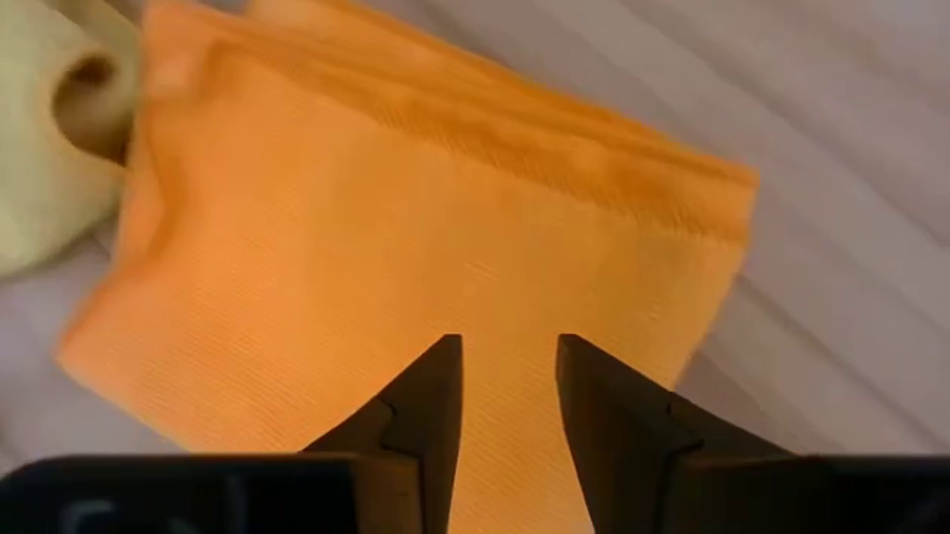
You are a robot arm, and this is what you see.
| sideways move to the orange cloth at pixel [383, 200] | 0.04 meters left |
